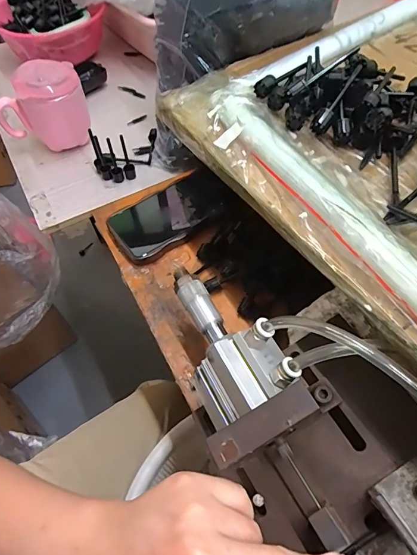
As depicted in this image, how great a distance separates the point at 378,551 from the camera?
244mm

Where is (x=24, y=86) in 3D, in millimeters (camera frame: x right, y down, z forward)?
(-222, -231, 446)

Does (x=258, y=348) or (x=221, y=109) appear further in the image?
(x=221, y=109)

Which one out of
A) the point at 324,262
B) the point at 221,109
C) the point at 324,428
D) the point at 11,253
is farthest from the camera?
the point at 11,253

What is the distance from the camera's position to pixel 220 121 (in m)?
0.31

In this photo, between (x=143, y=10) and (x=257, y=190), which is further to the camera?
(x=143, y=10)

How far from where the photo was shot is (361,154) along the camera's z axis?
29.7 cm

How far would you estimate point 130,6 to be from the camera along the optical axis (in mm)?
532

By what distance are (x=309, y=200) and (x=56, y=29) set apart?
0.54 m

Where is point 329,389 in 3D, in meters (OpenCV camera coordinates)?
(0.085, 0.079, 0.267)

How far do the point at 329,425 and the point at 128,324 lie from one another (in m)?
1.03

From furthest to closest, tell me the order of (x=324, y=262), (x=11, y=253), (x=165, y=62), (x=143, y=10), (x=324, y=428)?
(x=11, y=253)
(x=143, y=10)
(x=165, y=62)
(x=324, y=428)
(x=324, y=262)

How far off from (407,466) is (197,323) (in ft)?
0.57

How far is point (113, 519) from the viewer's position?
217 mm

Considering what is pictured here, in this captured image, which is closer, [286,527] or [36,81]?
[286,527]

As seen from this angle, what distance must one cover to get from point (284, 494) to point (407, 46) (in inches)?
16.77

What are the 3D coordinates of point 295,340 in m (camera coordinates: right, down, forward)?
(0.057, 0.041, 0.249)

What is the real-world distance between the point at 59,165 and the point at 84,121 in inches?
2.95

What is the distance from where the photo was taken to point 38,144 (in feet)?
1.69

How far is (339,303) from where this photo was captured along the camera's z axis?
32.5 cm

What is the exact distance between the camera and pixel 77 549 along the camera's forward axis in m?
0.21

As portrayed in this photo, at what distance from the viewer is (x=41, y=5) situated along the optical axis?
56.9 cm

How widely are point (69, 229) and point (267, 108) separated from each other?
1.18 m
